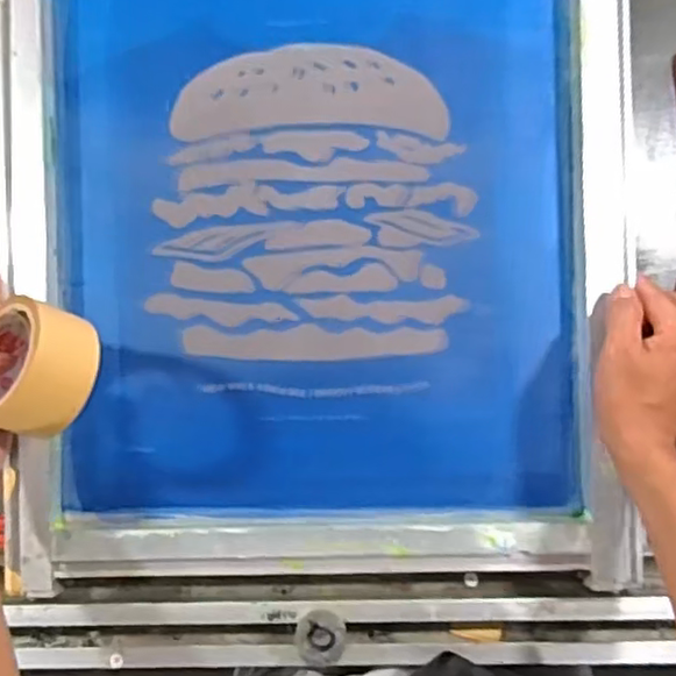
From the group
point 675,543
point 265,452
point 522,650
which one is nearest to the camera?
point 675,543

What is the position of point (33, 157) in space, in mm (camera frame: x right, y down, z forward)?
(-244, -140, 603)

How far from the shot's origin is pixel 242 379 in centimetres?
60.9

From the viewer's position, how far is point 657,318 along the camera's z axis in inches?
21.67

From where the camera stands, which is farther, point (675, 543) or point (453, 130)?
point (453, 130)

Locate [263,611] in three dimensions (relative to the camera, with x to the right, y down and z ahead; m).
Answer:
(-0.059, 0.216, 0.562)

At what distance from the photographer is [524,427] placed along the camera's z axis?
0.596 m

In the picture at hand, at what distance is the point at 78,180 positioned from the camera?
621mm

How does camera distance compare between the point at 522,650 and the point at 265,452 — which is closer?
the point at 522,650

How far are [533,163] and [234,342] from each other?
0.909ft

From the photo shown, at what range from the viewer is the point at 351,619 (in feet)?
1.844

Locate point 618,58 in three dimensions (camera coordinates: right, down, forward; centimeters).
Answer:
(21.3, -20.9, 60.8)

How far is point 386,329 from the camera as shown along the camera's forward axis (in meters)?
0.611

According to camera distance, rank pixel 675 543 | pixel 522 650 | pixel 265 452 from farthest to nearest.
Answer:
pixel 265 452
pixel 522 650
pixel 675 543

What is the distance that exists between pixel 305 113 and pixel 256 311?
0.165m

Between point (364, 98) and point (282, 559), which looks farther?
point (364, 98)

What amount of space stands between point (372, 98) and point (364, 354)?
0.677ft

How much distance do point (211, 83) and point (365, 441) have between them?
319 mm

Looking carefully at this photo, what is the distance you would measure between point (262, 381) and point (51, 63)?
30.7 centimetres

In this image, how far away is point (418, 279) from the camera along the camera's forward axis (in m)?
0.614

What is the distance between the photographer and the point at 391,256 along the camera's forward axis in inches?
24.34

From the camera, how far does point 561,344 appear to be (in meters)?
0.606

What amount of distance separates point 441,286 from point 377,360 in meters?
0.078
